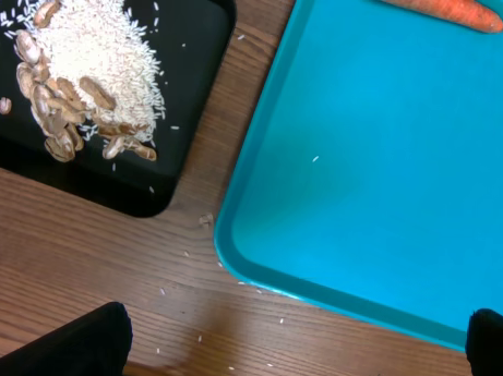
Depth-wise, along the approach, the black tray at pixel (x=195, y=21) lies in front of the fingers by 24 cm.
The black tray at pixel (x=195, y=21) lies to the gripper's left.
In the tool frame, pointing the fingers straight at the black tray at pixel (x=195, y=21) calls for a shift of 8 cm to the left and 7 cm up.
